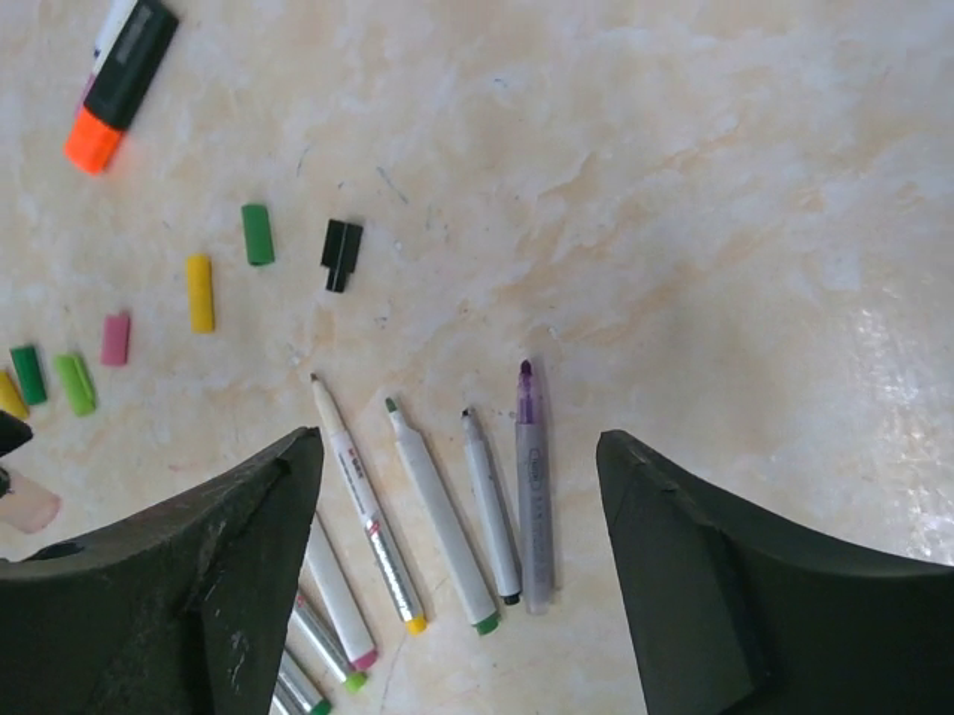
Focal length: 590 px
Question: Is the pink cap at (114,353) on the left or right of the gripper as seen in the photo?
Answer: Left

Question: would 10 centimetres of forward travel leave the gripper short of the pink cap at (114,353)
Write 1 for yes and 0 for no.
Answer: 1

